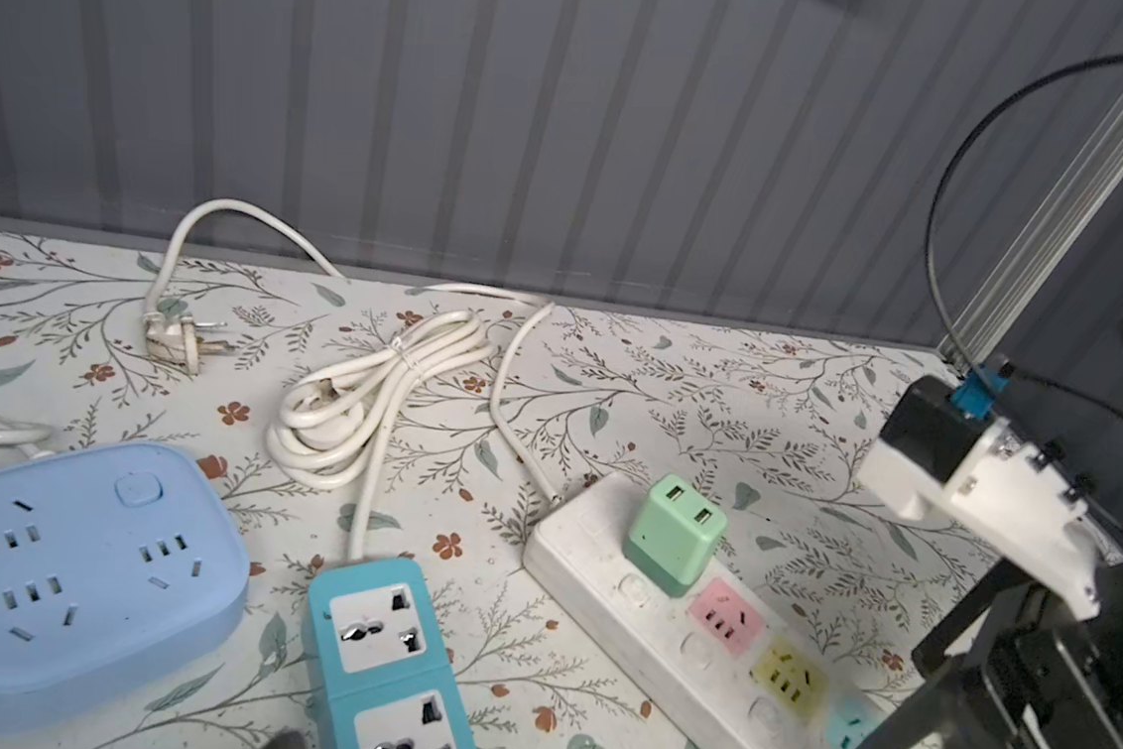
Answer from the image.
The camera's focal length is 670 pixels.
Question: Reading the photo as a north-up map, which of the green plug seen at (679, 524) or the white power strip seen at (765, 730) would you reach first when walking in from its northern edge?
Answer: the green plug

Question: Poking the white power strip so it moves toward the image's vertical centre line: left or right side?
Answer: right

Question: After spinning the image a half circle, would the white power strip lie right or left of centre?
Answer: left

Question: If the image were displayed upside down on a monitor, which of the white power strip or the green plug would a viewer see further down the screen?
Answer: the green plug

